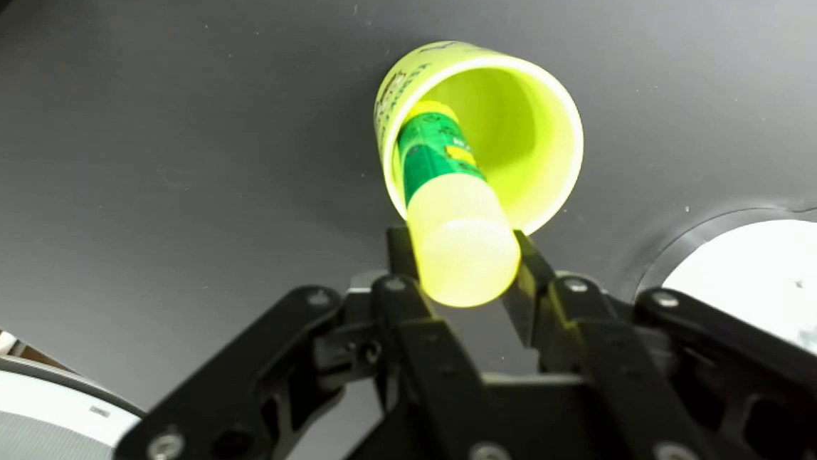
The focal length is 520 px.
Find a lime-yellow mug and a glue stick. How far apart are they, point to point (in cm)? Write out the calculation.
Lime-yellow mug: at (508, 99), depth ≈ 27.7 cm
Glue stick: at (464, 241), depth ≈ 14.6 cm
Gap across the image ≈ 8.2 cm
Depth gap = 27.7 − 14.6 = 13.1 cm
Straight-line distance = √(gap across the image² + depth gap²) = √(8.2² + 13.1²) = 15.5 cm
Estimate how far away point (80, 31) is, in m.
0.289
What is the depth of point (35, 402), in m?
0.685
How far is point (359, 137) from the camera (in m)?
0.318
